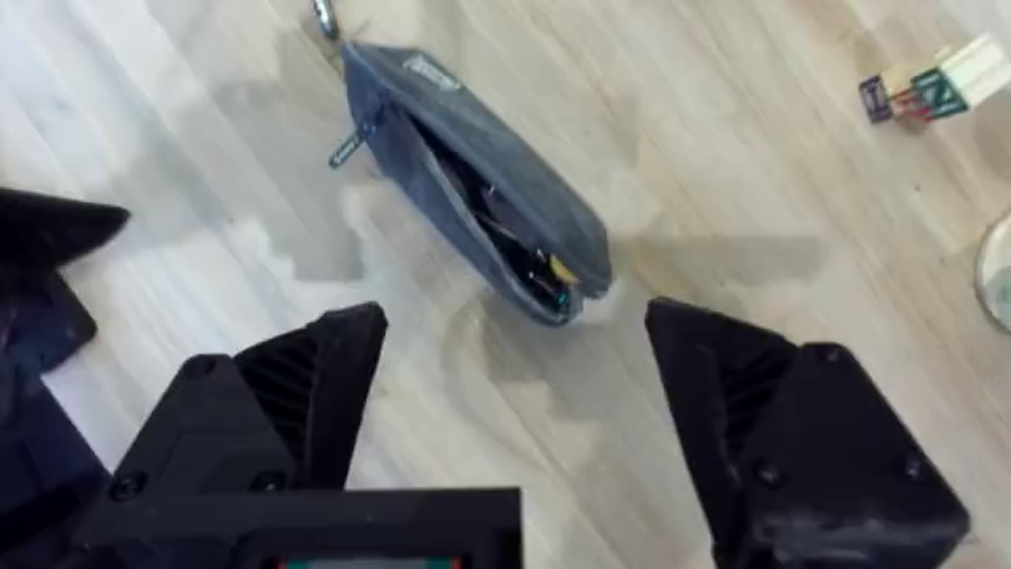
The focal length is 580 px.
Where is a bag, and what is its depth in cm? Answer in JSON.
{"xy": [473, 166], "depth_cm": 35.1}
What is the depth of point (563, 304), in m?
0.394
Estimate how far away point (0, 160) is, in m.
0.477
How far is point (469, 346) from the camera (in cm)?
44.3
